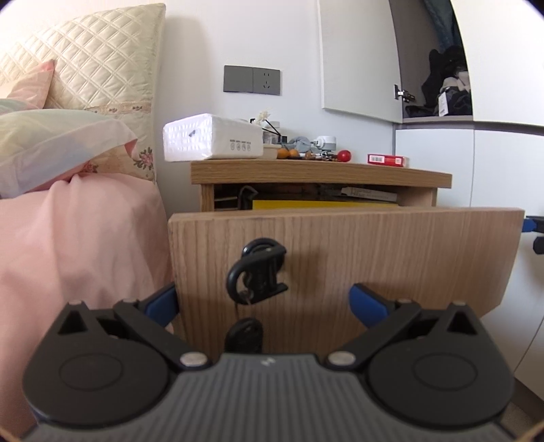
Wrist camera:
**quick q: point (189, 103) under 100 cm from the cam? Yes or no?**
yes

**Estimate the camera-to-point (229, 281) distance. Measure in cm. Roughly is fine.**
11 cm

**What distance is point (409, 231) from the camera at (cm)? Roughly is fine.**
14 cm

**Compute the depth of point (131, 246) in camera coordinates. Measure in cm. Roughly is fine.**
23 cm

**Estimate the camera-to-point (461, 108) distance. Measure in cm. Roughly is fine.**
59 cm

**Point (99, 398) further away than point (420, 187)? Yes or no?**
no

